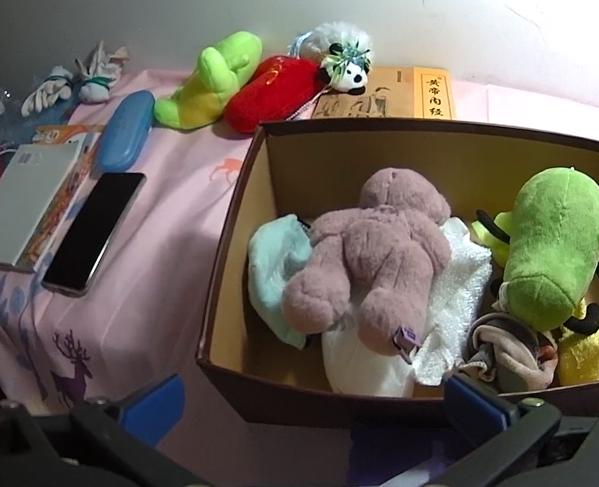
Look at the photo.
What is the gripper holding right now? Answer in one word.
Nothing
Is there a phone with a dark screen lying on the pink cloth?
Yes, a phone with a dark screen is lying on the pink cloth.
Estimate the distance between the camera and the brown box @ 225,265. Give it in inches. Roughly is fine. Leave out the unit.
9
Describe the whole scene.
An open brown box holding soft toys and some cloth-like items sits in front of the gripper. Around it, a pink cloth with deer prints holds a phone, a blue case, books and more plush toys, with a pale wall behind.
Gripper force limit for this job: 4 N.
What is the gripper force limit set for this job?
4 N
